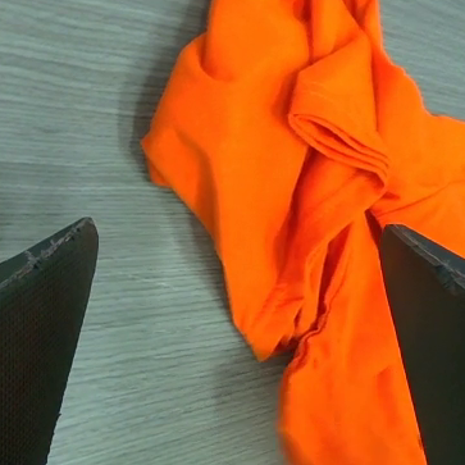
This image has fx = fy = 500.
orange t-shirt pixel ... (317, 155)
